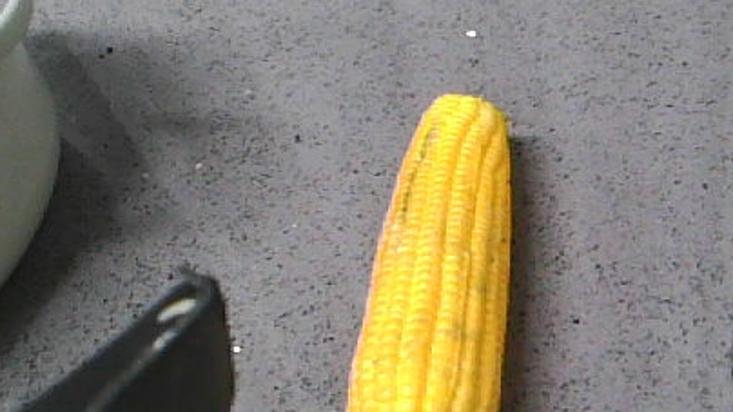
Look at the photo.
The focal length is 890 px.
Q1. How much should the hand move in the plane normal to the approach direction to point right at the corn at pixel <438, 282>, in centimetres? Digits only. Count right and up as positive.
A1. -1.2, -9.6

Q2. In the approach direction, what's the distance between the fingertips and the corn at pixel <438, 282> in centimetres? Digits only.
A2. 16.2

